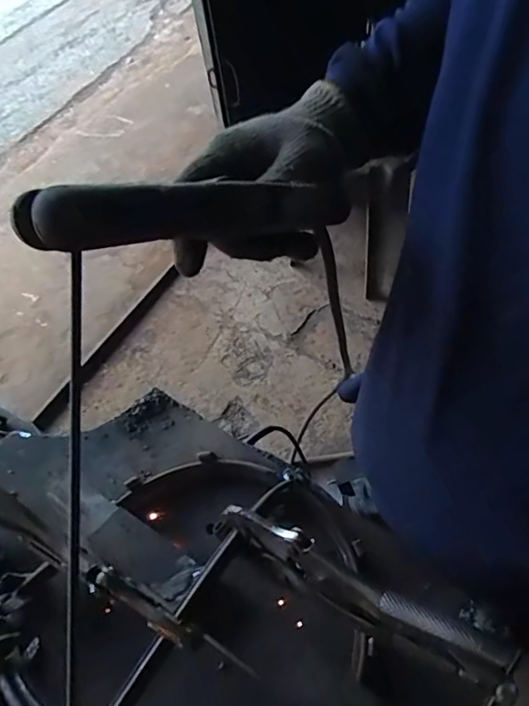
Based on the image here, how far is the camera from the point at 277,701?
0.340m

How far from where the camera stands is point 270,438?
1307mm

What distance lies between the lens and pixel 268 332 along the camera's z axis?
1.439 metres

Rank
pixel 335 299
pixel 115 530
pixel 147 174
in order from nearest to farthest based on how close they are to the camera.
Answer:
pixel 115 530 → pixel 335 299 → pixel 147 174

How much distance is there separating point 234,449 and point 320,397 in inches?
36.70

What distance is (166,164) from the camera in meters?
1.975

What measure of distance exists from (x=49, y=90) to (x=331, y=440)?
2.257m

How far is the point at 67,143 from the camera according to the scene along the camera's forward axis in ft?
6.983

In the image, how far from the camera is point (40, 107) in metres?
2.406

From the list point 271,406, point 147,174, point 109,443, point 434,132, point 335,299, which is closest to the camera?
point 434,132

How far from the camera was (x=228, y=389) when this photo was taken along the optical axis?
1390 millimetres

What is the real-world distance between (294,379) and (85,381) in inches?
22.49

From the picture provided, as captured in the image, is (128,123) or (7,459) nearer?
(7,459)

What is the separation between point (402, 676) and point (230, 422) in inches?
39.72

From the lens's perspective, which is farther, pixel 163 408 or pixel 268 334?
pixel 268 334

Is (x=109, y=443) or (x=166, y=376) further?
(x=166, y=376)

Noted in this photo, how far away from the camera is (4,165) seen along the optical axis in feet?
7.329

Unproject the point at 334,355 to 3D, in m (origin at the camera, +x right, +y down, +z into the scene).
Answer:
(0.202, 0.004, 1.382)

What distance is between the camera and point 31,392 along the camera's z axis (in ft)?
4.887

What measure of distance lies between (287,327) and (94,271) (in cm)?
66.6

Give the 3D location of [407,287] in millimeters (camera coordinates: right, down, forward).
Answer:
(87, -40, 292)

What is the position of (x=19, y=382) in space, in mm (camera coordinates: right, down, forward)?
(-701, 82, 1522)

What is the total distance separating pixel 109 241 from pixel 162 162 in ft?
6.318
